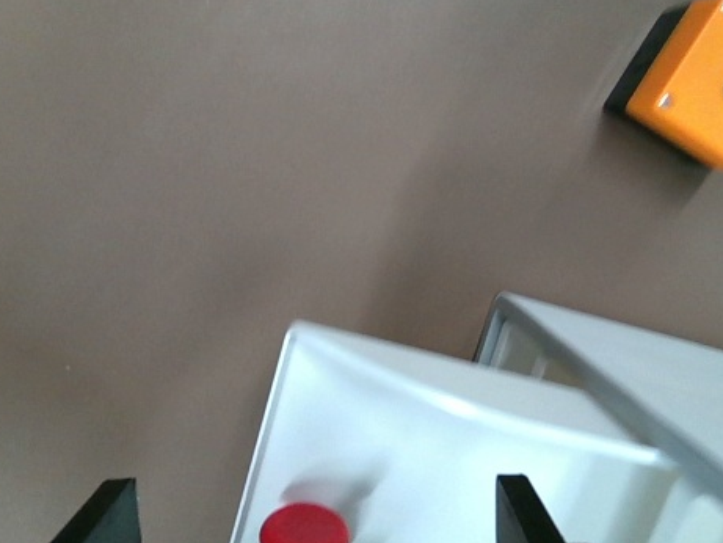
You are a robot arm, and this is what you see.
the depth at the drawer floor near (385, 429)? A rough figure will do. 27 centimetres
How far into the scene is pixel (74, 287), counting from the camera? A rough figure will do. 39 centimetres
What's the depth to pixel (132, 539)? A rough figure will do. 15 centimetres
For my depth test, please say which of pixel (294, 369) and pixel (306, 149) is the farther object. pixel (306, 149)
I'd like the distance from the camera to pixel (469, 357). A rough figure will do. 43 centimetres
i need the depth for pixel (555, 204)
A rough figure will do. 40 centimetres
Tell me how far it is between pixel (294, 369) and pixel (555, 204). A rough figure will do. 23 centimetres
